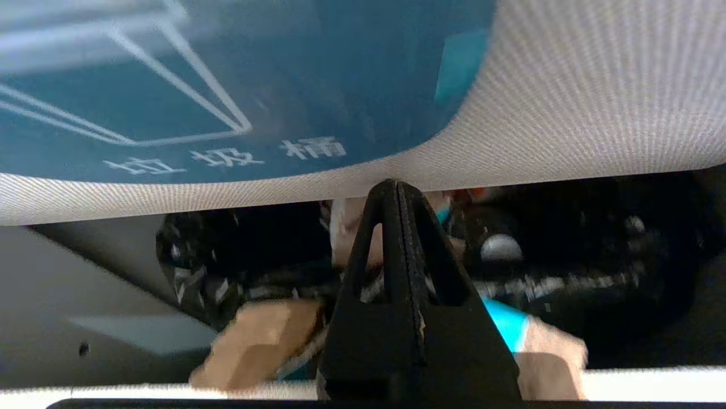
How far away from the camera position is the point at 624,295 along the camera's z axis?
0.212 metres

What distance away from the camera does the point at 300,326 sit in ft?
0.584

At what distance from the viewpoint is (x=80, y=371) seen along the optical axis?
283mm

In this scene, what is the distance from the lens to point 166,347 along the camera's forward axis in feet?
1.220

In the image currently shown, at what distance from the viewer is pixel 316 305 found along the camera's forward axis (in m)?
0.195

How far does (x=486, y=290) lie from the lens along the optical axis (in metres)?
0.207
